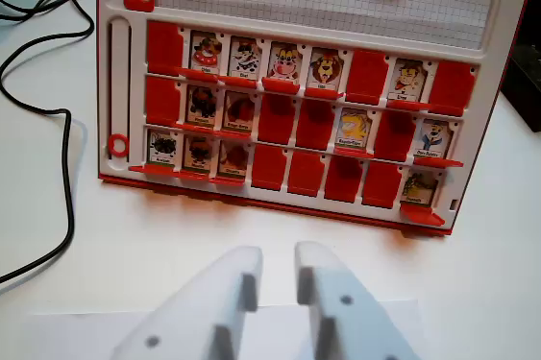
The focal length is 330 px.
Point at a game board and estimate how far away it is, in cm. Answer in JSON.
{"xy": [120, 96], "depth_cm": 27.1}
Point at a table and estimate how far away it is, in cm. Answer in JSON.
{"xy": [24, 192], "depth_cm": 29.3}
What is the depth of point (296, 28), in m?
0.246
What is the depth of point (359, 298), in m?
0.080
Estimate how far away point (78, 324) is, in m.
0.240
